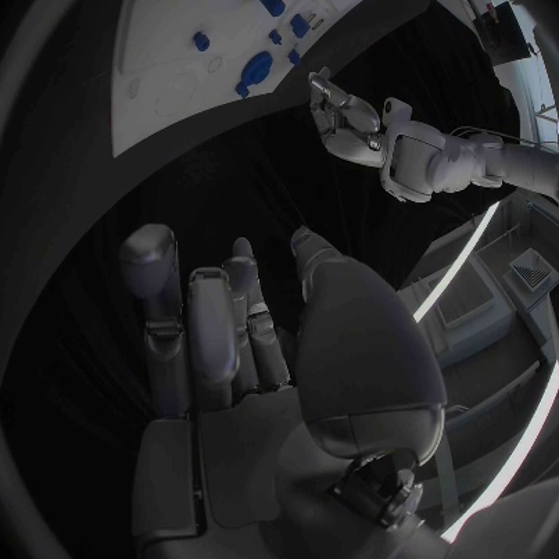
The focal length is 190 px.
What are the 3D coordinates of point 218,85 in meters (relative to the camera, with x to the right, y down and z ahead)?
(-0.093, -0.227, 0.210)

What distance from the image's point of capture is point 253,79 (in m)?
0.237

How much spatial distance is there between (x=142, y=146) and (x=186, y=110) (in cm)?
7.4

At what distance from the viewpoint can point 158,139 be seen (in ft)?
0.696

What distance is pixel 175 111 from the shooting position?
0.622ft

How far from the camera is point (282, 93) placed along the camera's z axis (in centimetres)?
41.4

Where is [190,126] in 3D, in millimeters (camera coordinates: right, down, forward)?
(-152, -205, 256)

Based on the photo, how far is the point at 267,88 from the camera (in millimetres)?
328

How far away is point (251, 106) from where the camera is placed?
36.6 cm

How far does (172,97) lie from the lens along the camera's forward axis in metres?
0.163

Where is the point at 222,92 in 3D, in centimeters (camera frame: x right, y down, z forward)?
(-9.4, -23.8, 23.4)

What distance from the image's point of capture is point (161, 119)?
0.595 feet

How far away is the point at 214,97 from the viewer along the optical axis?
0.761 ft
